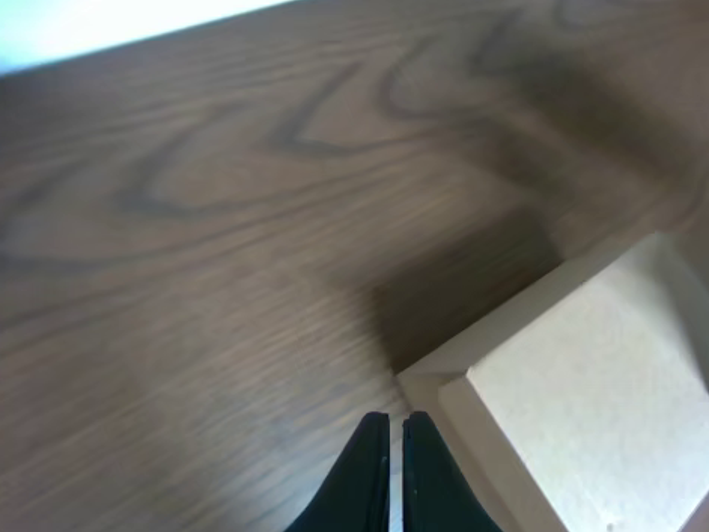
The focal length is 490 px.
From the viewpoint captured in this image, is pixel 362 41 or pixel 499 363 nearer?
pixel 499 363

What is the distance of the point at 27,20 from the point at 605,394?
0.405 m

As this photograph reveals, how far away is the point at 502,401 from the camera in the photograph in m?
0.256

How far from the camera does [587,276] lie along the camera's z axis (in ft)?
1.014

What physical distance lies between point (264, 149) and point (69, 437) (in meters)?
0.214

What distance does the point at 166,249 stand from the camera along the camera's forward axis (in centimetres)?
32.1

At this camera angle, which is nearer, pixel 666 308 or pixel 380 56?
pixel 666 308

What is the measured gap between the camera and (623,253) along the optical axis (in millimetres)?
313

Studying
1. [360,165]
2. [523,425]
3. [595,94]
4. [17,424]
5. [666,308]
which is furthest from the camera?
[595,94]

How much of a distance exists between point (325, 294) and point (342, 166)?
3.91 inches

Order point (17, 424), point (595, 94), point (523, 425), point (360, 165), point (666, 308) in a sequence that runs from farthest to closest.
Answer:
1. point (595, 94)
2. point (360, 165)
3. point (666, 308)
4. point (17, 424)
5. point (523, 425)

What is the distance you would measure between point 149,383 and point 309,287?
11.5 centimetres

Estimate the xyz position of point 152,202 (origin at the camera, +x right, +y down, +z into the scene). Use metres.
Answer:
(-0.129, -0.041, 0.325)

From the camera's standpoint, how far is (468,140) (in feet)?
1.365

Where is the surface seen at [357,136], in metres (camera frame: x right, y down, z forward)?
(0.003, -0.101, 0.383)

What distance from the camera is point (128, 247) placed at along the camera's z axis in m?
0.314

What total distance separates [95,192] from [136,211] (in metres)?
0.026

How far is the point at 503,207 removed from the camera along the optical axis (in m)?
0.411

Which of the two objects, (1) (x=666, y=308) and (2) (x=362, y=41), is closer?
(1) (x=666, y=308)

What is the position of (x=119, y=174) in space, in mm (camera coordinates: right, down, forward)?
(-149, -59, 322)

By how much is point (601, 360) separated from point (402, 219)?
17.4cm

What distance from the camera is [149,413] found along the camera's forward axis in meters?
0.297

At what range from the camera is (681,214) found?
483 mm
